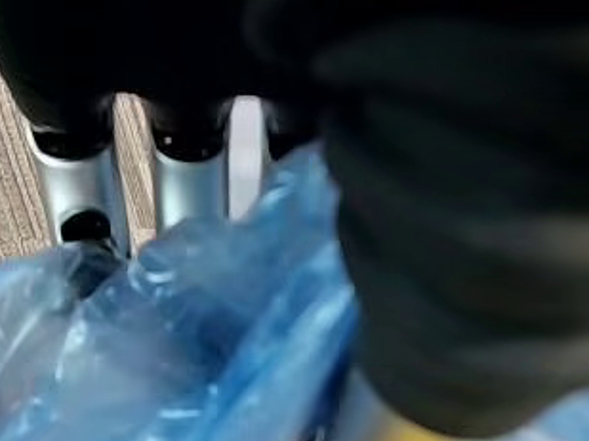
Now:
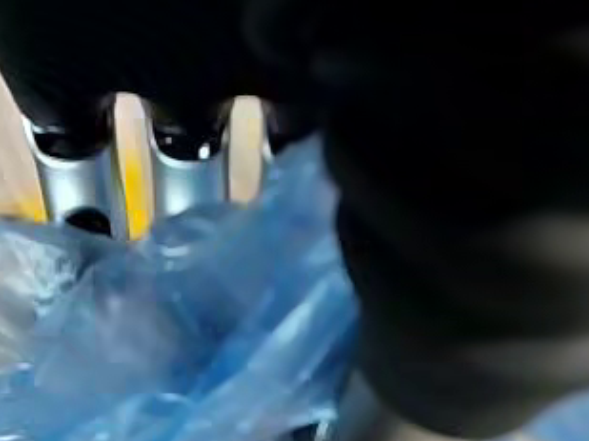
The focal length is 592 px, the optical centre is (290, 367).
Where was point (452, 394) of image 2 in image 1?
on the gripper
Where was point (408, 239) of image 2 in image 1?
on the gripper
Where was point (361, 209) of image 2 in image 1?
on the gripper
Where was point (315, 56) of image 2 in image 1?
on the gripper
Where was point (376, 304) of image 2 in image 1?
on the gripper
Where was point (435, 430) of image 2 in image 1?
on the gripper
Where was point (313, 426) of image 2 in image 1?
on the gripper
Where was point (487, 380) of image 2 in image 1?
on the gripper
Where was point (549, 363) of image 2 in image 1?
on the gripper
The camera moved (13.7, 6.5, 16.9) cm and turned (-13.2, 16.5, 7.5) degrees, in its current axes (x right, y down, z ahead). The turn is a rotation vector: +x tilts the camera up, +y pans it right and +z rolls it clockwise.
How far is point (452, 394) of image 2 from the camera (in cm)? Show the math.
Same point in image 1: it moves with the camera, so can't triangulate
Depth: about 7.5 cm
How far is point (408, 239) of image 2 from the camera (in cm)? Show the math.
Same point in image 1: it moves with the camera, so can't triangulate
Depth: about 5.9 cm
